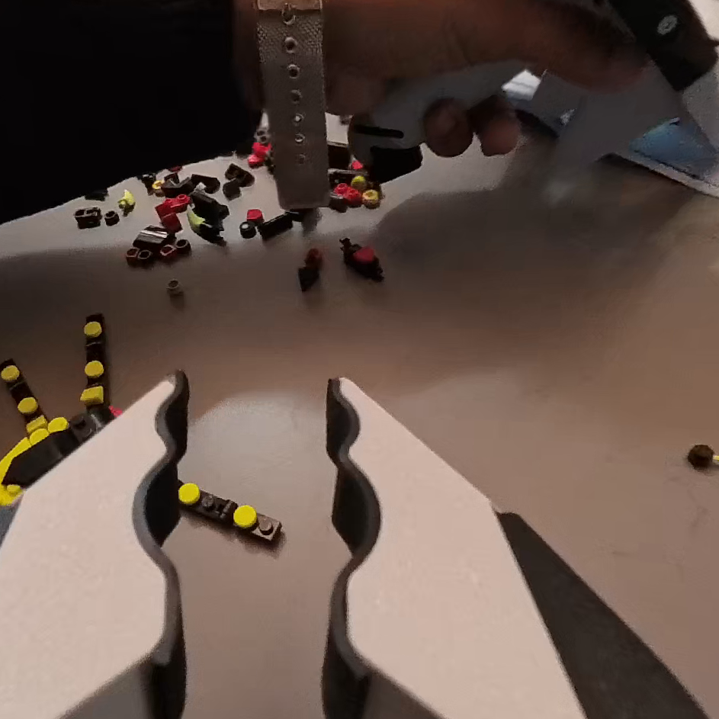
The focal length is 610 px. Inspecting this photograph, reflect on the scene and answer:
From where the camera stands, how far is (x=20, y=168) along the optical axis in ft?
0.78

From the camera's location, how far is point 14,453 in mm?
211

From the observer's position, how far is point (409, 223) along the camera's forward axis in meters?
0.32

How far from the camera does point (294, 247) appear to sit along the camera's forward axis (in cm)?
31.0

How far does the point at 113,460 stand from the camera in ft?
0.31

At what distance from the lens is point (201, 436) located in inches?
9.37

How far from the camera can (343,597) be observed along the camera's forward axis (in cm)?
7.7

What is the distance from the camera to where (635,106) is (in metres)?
0.28

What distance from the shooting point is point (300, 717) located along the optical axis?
169mm
